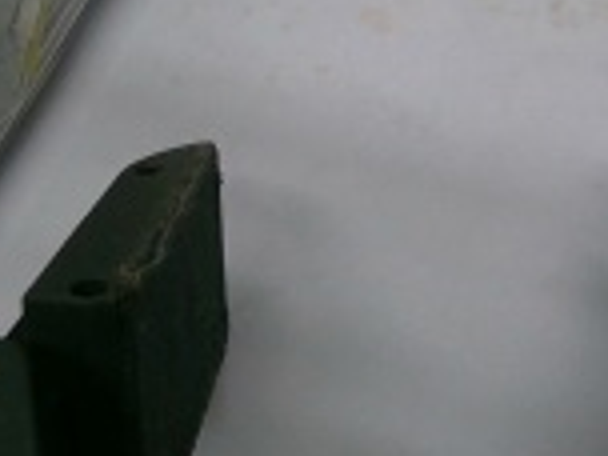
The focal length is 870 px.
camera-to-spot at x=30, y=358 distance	6.8cm
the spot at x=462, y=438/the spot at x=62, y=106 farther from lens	the spot at x=62, y=106
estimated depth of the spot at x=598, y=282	11.0cm
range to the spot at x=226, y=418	10.6cm
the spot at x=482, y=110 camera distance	12.3cm
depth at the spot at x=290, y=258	11.5cm
